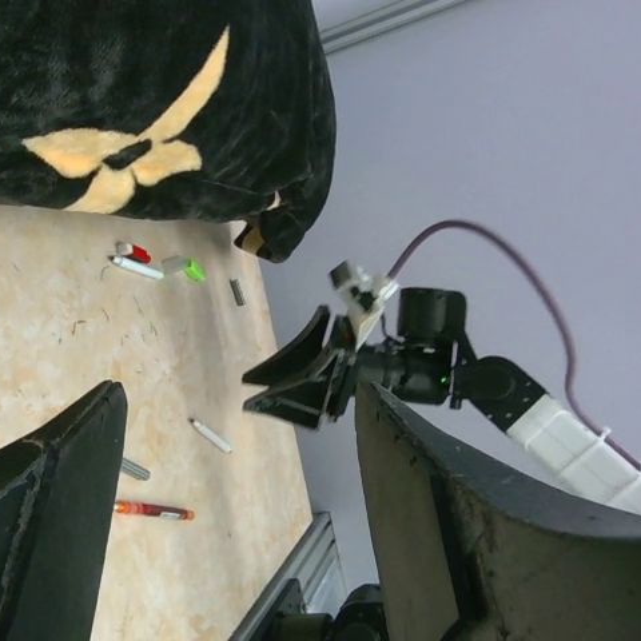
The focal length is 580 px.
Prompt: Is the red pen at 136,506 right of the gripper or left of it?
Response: With the gripper as reference, the red pen at 136,506 sits to the left.

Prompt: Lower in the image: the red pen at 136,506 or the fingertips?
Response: The red pen at 136,506 is lower in the image.

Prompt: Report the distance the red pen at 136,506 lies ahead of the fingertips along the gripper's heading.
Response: The axial distance from the jaws to the red pen at 136,506 is 10.0 cm.

